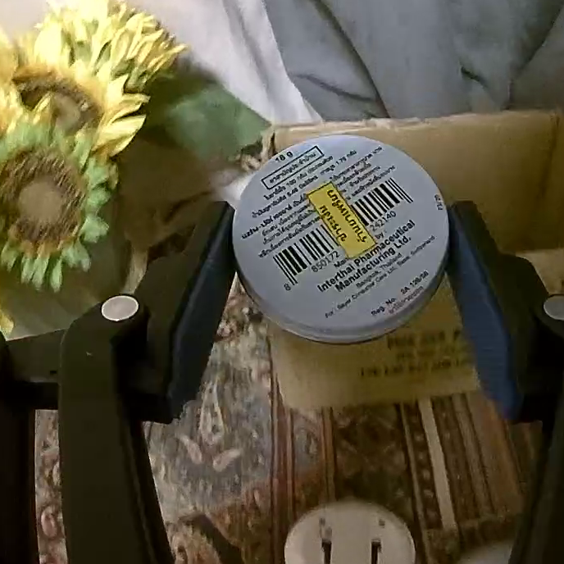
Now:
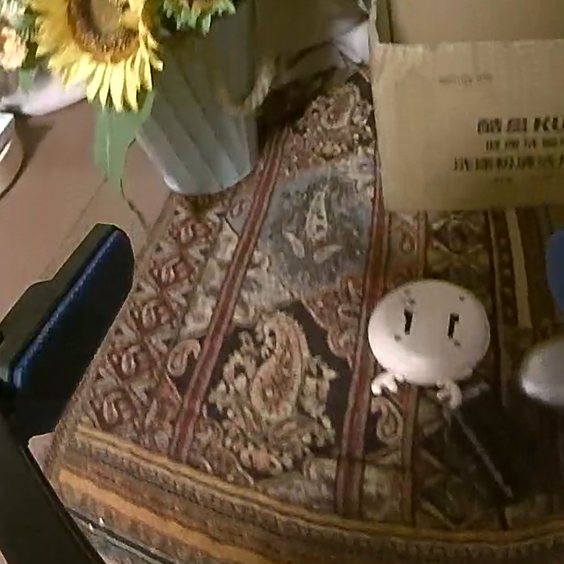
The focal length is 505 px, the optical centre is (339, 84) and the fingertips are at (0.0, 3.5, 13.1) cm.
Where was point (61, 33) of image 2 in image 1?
out of view
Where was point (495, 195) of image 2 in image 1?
[407, 391]
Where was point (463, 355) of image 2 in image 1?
out of view
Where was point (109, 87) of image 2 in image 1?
out of view
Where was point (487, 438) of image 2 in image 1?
out of view
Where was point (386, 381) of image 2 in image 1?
out of view
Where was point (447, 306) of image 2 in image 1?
[367, 533]
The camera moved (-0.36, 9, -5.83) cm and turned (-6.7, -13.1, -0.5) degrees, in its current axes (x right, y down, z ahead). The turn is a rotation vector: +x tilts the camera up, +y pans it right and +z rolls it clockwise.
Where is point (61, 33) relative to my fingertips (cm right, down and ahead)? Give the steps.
In image 1: out of view, so can't triangulate
Depth by eye ≈ 26.5 cm
Right of the camera ≈ -16.5 cm
Down from the camera ≈ -3.0 cm
Offset = (right, down, depth) − fingertips = (-16.5, -3.0, 26.5) − (0.0, 3.5, 13.1) = (-16.5, -6.5, 13.4) cm
Would the fingertips close on that exact spot? no
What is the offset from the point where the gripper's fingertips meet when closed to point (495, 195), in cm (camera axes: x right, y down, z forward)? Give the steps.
In image 1: (407, 391)
Lens distortion: too large to triangulate
Depth by eye ≈ 35.3 cm
Right of the camera ≈ 11.5 cm
Down from the camera ≈ 8.2 cm
Offset = (right, down, depth) − fingertips = (11.5, 8.2, 35.3) − (0.0, 3.5, 13.1) = (11.5, 4.7, 22.2) cm
Would the fingertips close on that exact spot? no
